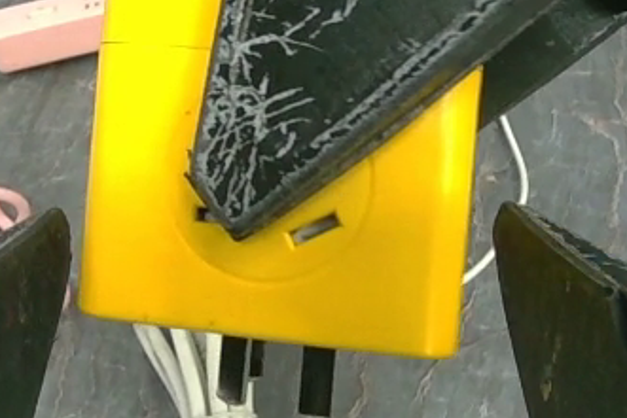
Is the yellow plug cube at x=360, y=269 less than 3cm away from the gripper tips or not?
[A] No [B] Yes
A
